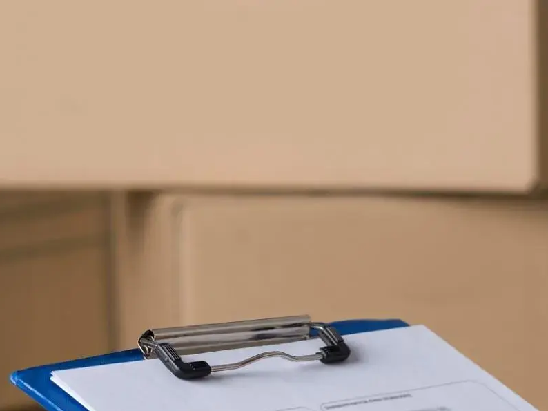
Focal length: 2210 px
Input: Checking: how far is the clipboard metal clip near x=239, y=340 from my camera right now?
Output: Its depth is about 80.0 cm.
